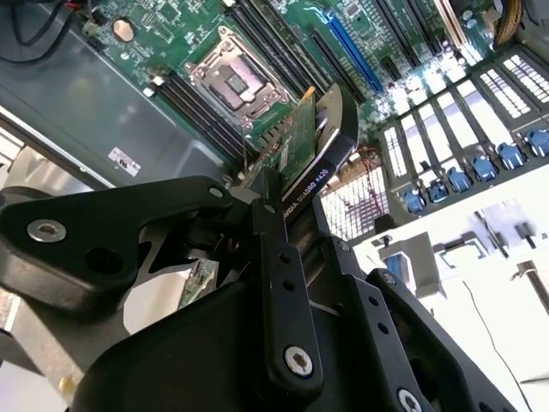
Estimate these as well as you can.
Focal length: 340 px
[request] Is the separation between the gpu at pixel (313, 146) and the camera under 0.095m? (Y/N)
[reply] N
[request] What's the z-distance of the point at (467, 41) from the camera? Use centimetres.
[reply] ~31.4cm
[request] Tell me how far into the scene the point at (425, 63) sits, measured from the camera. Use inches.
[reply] ~13.2in
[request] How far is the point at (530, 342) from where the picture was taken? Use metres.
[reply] ~0.776m
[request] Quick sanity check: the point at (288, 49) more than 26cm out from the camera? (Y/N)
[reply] Y
